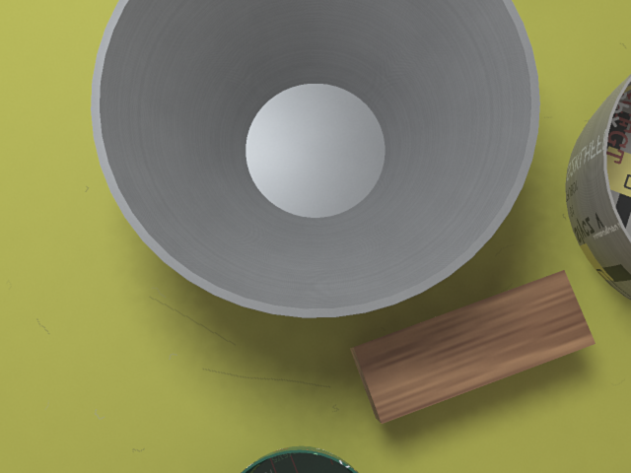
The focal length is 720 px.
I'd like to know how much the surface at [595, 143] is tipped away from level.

89 degrees

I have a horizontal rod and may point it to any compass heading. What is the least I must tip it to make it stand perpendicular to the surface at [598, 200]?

0 degrees

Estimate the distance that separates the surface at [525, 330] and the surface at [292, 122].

17.9 centimetres

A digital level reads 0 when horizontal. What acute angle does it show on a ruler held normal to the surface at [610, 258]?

2 degrees

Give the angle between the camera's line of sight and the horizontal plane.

80 degrees

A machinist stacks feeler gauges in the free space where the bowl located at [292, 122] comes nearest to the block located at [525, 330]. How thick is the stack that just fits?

4.1 centimetres

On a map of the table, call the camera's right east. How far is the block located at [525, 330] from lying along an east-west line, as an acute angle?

20 degrees

